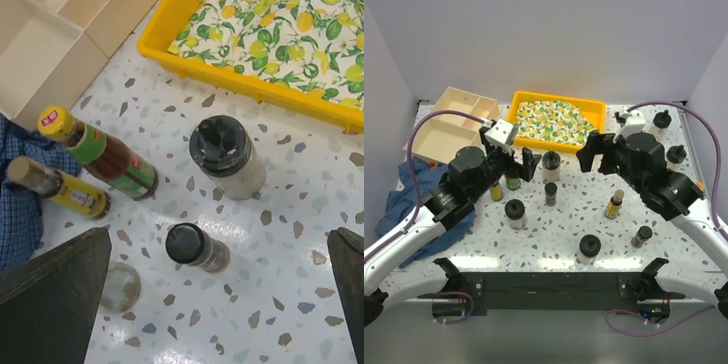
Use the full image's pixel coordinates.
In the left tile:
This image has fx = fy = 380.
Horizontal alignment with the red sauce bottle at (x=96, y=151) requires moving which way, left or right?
left

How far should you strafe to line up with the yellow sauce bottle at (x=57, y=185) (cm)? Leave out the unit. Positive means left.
18.7

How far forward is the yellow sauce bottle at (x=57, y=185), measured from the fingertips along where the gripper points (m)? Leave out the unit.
0.204

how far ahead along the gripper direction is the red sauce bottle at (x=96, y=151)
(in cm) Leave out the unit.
20.7

